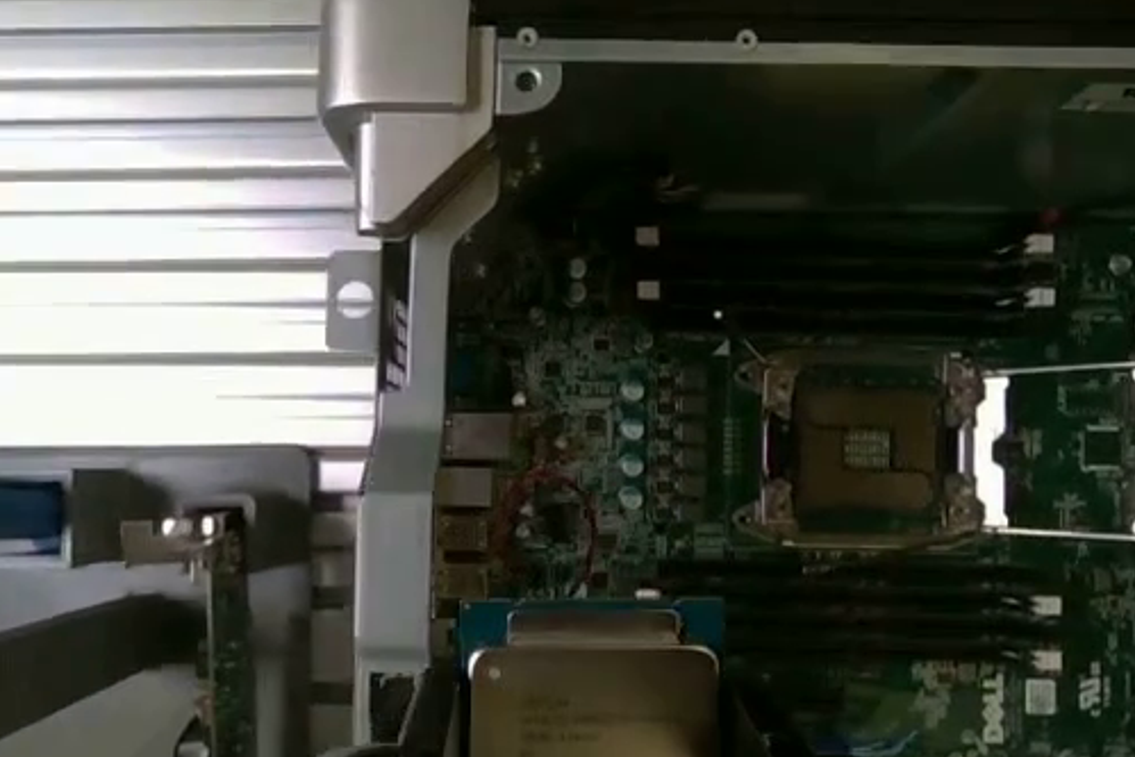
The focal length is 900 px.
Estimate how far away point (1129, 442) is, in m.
0.35
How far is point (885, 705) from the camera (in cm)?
34.8
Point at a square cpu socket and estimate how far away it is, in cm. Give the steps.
Position in the image: (860, 430)
Edges: (767, 448), (960, 454)
Size in pixels = sqrt((960 - 767)^2 + (454 - 448)^2) = 193 px
Physical size ≈ 7.5 cm
Distance from the camera = focal length * physical size / size in pixels = 900 * 7.5 / 193 = 35.0 cm
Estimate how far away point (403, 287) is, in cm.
22.0
